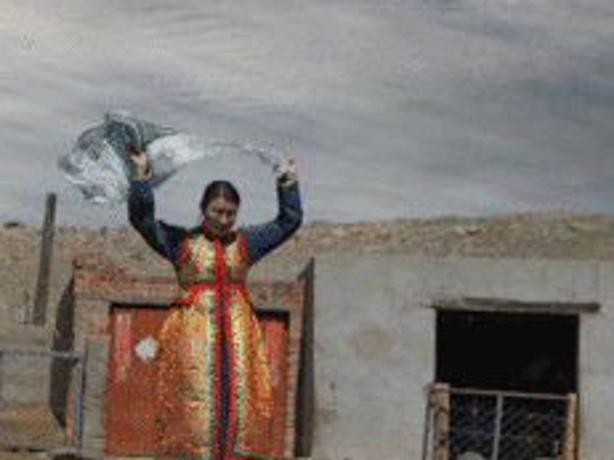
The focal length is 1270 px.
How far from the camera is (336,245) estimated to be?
4897 cm

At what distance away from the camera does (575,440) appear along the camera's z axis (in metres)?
18.2

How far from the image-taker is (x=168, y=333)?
8618 mm

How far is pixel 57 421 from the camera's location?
22.3m

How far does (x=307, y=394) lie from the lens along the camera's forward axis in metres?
18.7

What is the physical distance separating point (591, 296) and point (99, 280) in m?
7.34

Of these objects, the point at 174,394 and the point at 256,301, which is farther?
the point at 256,301

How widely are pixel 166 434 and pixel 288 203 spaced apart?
1.79m

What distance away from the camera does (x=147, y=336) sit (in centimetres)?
1951

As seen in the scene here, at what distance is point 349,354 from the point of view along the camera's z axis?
18.4m

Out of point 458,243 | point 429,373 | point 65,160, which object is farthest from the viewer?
point 458,243

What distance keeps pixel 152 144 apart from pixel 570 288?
11.3 metres

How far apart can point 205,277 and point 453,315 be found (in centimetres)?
1610

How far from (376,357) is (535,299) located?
2.42 m

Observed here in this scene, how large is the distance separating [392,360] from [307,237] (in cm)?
3311

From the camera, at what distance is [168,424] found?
8627 mm

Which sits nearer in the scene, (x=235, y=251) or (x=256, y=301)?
(x=235, y=251)

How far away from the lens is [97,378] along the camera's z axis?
59.0 feet

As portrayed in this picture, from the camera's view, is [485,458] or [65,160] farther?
[485,458]

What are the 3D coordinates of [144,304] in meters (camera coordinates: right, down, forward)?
(-2.52, 1.15, 19.66)

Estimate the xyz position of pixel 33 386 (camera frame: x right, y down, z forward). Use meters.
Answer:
(-5.33, 3.05, 24.37)

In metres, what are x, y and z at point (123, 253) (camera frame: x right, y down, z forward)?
(-7.09, 0.92, 48.94)

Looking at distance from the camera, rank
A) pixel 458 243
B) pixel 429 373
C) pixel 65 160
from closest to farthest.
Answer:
pixel 65 160 → pixel 429 373 → pixel 458 243
